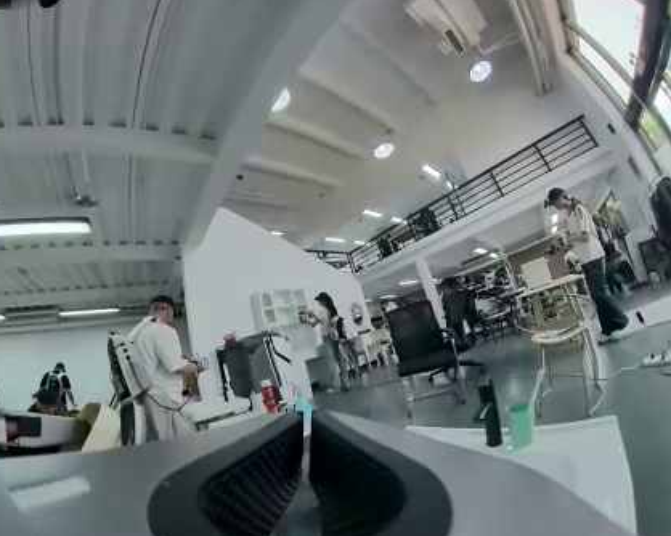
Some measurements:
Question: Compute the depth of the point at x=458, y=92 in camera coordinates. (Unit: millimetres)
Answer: 5150 mm.

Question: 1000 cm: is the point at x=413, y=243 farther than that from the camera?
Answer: No.

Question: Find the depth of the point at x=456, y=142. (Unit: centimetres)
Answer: 553.1 cm.

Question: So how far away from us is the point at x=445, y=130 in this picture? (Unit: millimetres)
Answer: 5672 mm.

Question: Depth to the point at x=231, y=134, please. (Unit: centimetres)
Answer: 145.7 cm.

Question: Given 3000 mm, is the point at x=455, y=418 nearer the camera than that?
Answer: Yes.

